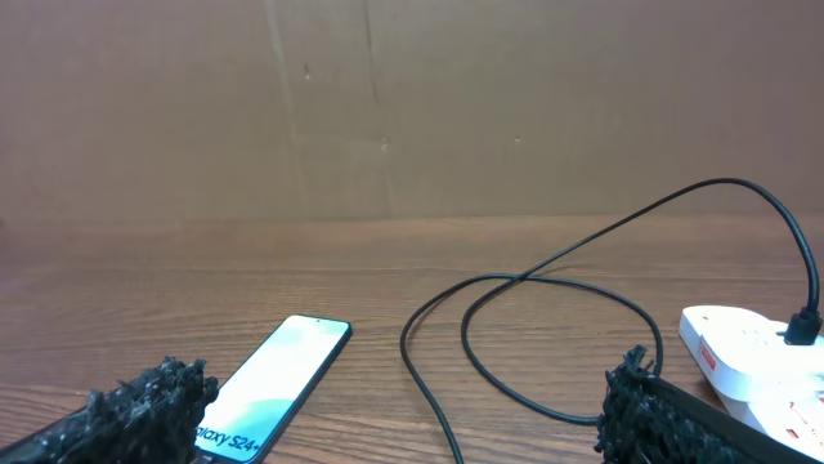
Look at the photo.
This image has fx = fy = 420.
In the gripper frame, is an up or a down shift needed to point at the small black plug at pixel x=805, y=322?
down
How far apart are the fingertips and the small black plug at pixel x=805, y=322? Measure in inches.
11.6 inches
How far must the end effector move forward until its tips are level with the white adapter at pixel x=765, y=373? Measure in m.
0.126 metres
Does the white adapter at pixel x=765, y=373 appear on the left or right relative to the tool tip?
right
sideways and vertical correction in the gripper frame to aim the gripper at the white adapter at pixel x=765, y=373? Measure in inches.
8.7 inches to the right, 4.5 inches down
